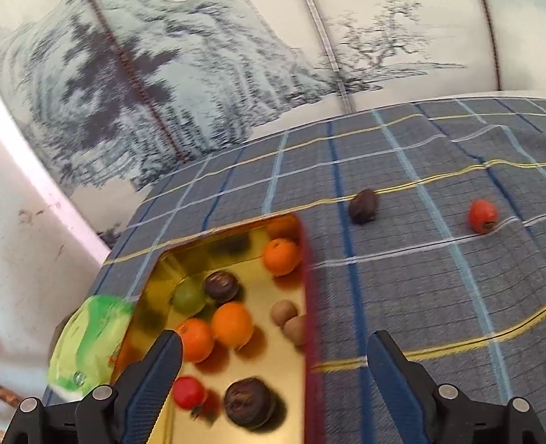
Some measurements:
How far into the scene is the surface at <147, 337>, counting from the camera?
The surface at <147, 337> appears at a camera distance of 25.7cm.
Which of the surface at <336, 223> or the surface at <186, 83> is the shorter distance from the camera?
Between the surface at <336, 223> and the surface at <186, 83>, the lens is nearest to the surface at <336, 223>.
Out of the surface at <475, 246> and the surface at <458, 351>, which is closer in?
From the camera's viewpoint, the closer of the surface at <475, 246> and the surface at <458, 351> is the surface at <458, 351>.
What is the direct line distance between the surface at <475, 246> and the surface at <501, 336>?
Measured in 3D, the distance from the surface at <475, 246> to the surface at <501, 336> is 9.8cm.
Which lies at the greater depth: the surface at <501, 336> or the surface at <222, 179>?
Of the surface at <501, 336> and the surface at <222, 179>, the one sitting further away is the surface at <222, 179>.
